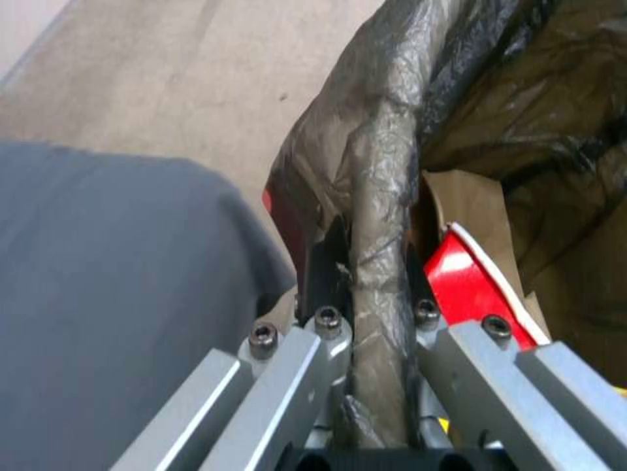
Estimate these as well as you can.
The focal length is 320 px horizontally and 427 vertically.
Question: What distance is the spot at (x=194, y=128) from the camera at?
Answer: 27.9 in

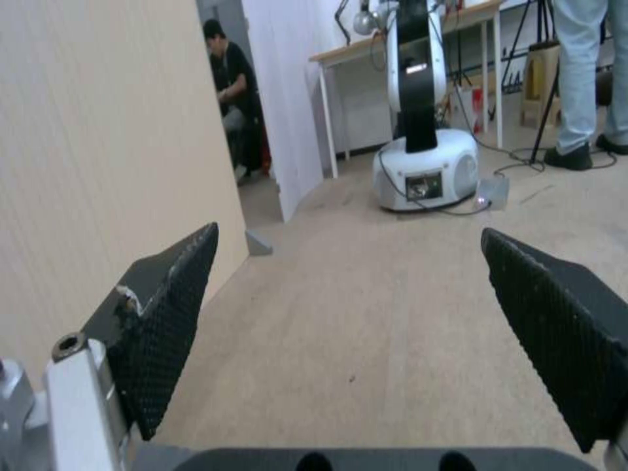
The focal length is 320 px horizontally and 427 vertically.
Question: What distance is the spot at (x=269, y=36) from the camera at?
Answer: 75.3 in

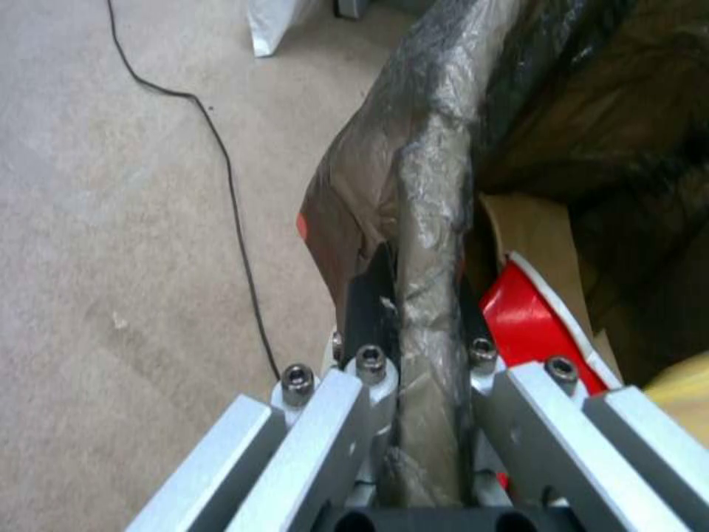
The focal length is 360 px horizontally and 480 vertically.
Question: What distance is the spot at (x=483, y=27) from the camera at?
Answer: 5.1 in

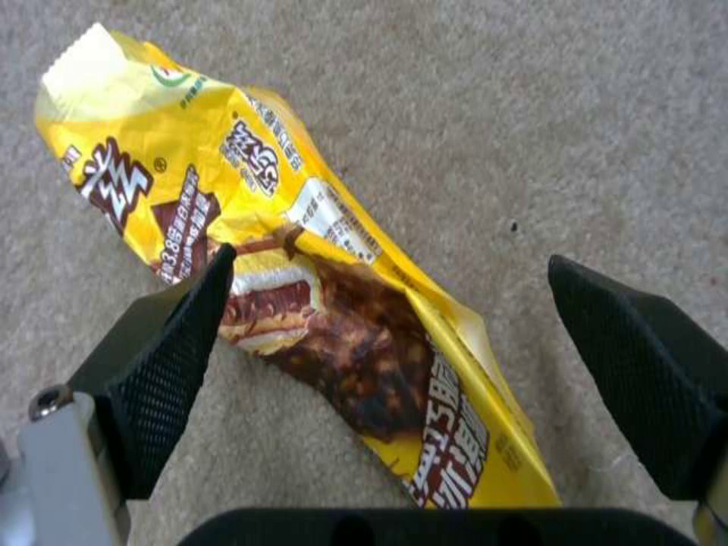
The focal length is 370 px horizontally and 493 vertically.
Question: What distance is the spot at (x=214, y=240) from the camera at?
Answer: 5.5 in

